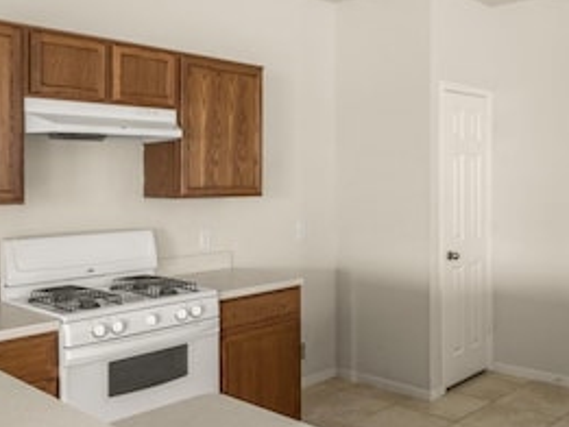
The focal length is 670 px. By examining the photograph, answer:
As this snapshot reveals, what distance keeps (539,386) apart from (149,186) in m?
2.87

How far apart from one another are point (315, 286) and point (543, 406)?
1.64 metres

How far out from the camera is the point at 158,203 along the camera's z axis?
375cm

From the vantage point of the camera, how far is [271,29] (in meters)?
4.29

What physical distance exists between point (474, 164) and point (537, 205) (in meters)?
0.52

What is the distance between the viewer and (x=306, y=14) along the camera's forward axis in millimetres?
4498

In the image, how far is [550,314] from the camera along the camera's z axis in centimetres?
448

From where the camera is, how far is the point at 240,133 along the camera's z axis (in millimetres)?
3746

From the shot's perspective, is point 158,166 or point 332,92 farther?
point 332,92

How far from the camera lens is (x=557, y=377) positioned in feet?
14.7

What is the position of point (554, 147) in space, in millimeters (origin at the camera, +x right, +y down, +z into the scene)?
(1844, -454, 4403)

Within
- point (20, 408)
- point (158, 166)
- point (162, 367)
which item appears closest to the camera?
point (20, 408)

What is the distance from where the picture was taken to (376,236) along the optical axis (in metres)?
4.49

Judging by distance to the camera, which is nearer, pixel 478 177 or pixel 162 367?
pixel 162 367

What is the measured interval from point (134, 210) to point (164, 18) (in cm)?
107

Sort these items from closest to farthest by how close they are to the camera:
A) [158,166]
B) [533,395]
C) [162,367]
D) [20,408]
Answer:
[20,408] < [162,367] < [158,166] < [533,395]

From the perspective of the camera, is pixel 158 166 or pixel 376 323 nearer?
pixel 158 166

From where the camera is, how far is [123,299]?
3024mm

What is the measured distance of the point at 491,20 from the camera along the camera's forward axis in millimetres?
4618

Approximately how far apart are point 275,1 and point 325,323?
86.4 inches

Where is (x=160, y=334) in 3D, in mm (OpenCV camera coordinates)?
(-527, 519, 3003)

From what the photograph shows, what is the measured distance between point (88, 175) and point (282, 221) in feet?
4.58

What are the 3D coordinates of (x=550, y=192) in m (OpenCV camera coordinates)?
(1.83, -0.14, 4.45)
